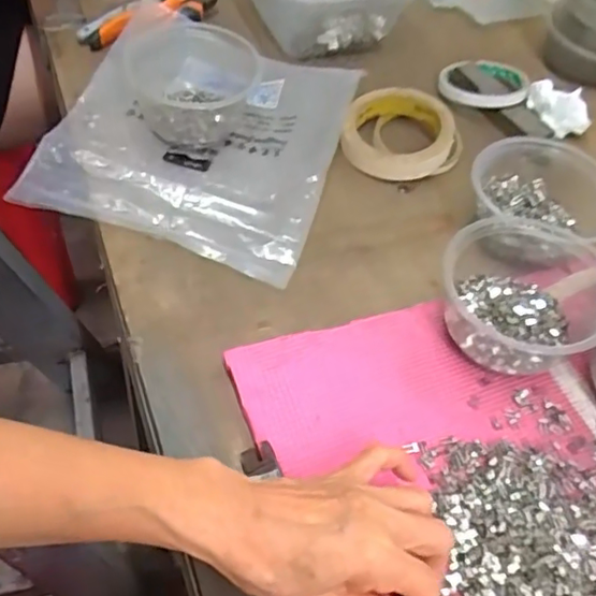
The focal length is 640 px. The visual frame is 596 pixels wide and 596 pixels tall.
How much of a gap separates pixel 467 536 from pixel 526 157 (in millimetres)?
317

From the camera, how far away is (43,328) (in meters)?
0.91

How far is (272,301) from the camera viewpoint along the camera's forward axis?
48.1cm

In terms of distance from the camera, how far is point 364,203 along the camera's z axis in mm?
552

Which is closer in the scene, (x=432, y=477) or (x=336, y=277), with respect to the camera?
(x=432, y=477)

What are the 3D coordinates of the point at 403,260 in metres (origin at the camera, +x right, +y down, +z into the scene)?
(0.085, -0.030, 0.532)

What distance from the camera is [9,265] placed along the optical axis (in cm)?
79.1

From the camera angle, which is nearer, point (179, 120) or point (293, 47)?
point (179, 120)

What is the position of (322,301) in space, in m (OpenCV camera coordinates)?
(0.018, 0.003, 0.495)

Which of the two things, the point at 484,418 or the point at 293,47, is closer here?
the point at 484,418

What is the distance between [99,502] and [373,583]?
0.457 feet

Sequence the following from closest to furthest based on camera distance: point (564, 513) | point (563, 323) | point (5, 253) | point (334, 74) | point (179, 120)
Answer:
point (564, 513) < point (563, 323) < point (179, 120) < point (334, 74) < point (5, 253)

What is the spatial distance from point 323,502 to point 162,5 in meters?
0.52

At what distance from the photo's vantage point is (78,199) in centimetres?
51.1

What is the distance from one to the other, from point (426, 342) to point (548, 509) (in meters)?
0.14

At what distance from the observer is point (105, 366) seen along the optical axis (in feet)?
3.81

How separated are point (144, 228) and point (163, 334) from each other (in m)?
0.09

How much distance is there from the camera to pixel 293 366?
1.441ft

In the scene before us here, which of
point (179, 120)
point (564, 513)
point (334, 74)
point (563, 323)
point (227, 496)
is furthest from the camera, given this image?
point (334, 74)

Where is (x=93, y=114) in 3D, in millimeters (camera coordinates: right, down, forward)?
(-182, -162, 565)

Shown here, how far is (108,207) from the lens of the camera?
511mm

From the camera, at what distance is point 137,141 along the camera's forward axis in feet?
1.82

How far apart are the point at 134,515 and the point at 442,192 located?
0.40 meters
